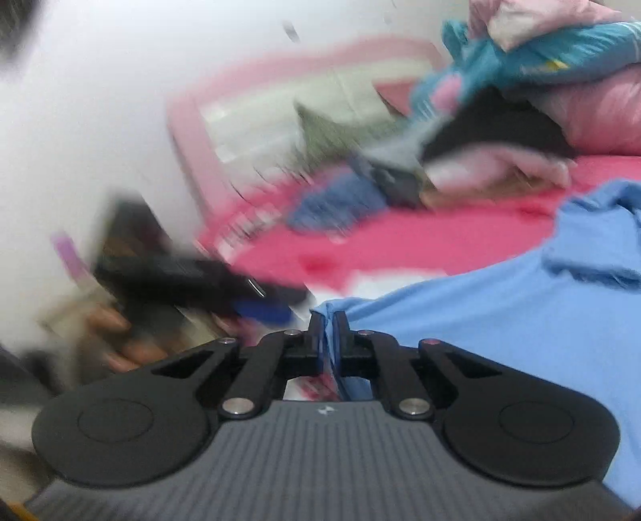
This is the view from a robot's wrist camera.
**What distance separates the spot at pixel 406,496 from the camera? Round it.**
4 cm

**What's the depth to the spot at pixel 194,395? Round it.**
6 cm

**please estimate depth for the spot at pixel 515,126
Round it.**
41 cm

**What's the distance to the spot at pixel 152,414 from the camera position? Round it.**
5 cm

**I want to know how far the spot at pixel 531,449 is from the camera. Round it.**
4 cm

**Find the distance between the spot at pixel 443,397 and the camera. Round it.**
7 cm

**What distance separates the spot at pixel 555,200 from the camera? Round it.**
34 cm

**Taking depth into account, what's the distance between the spot at pixel 194,395 and the spot at pixel 555,200? Round it.**
48 cm

